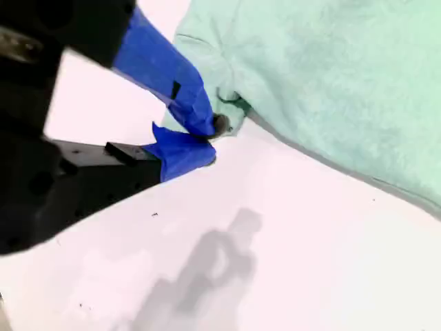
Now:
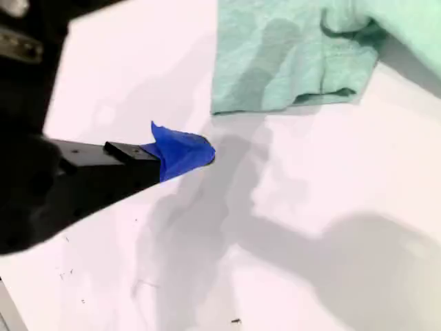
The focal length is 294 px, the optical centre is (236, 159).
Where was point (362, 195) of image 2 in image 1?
[227, 155]
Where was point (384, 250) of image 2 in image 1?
[228, 178]
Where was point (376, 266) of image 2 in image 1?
[223, 186]
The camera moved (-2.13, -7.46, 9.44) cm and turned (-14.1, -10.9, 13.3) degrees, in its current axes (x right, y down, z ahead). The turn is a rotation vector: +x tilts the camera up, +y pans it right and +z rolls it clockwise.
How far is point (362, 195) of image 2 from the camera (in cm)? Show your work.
Same point in image 1: (227, 155)
Lens distortion: small
Without the rotation = (227, 155) rotated by (14.1, 10.9, -13.3) degrees = (274, 76)
Parallax in y = 76 − 195 = -119 px
Pixels from centre = 76 − 159 = -83 px
Depth = (focal length × move down − pixels from centre × move ahead) ÷ parallax = (294 × (-7.46) − (-83) × 9.44) ÷ (-119) = (-2193.24 − (-783.52)) ÷ (-119) = -1409.72 ÷ (-119) = 11.8 cm
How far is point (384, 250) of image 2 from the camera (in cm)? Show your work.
Same point in image 1: (228, 178)
Lens distortion: too large to triangulate
Depth by eye ≈ 10.7 cm
